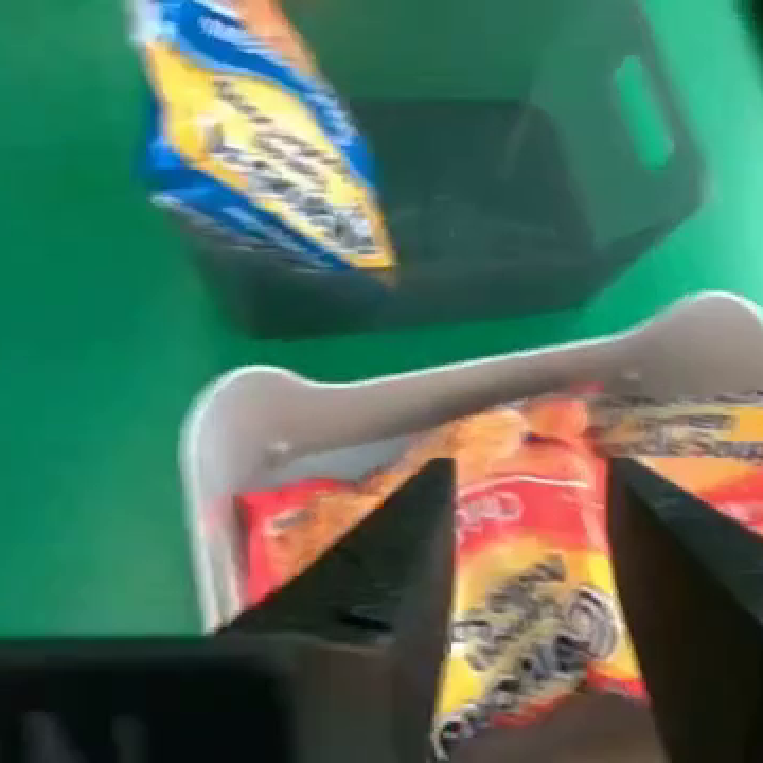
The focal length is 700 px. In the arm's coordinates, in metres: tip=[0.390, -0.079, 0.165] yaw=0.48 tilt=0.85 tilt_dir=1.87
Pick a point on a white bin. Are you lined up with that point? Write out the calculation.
White bin: at (280, 427)
Where the gripper would land if lowered vertically: (419, 628)
Error right in the image ≈ -0.055 m
Error up in the image ≈ 0.058 m
Image right, in the arm's axes = (cos(yaw), sin(yaw)) = (cos(0.48), sin(0.48)) = (0.887, 0.462)
Image up, in the arm's axes = (-sin(yaw), cos(yaw)) = (-0.462, 0.887)
Move = error right * image right + error up * image up = -0.055 * (0.887, 0.462) + 0.058 * (-0.462, 0.887) = (-0.076, 0.026) m
Target = tip + move = (0.390, -0.079) + (-0.076, 0.026) = (0.314, -0.053) m
Length of the move = sqrt((-0.076)^2 + 0.026^2) = 0.080 m
Lined up (within 0.02 m)? 0.080 >= 0.02, so no
